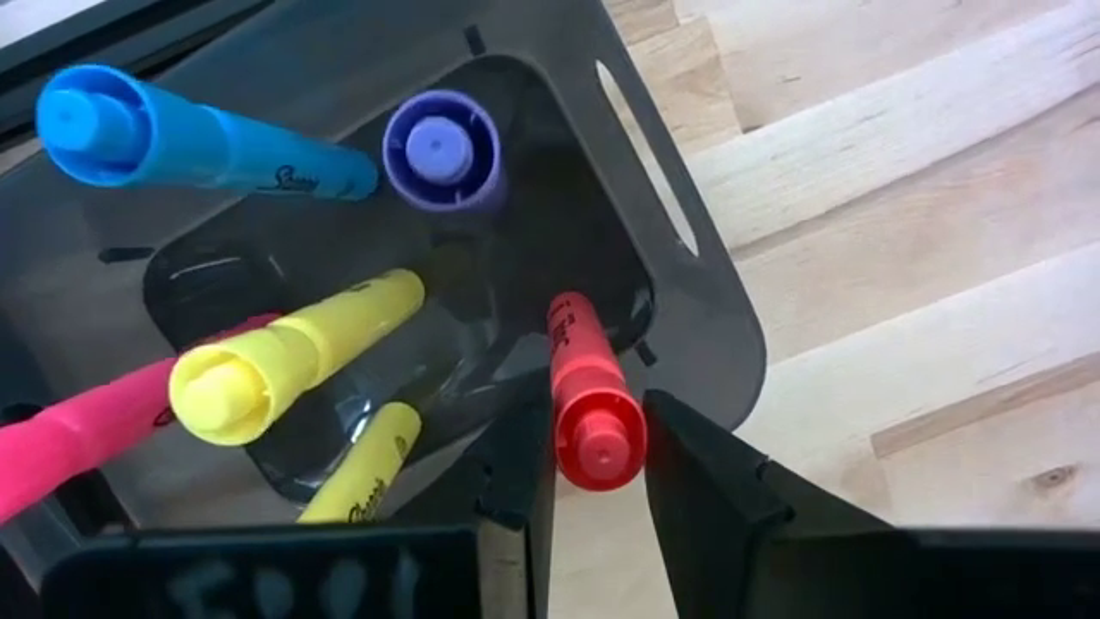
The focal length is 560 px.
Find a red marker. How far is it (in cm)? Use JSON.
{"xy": [585, 387], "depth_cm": 10.1}
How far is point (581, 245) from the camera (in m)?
0.210
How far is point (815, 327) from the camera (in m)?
0.218
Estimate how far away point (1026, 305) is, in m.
0.217
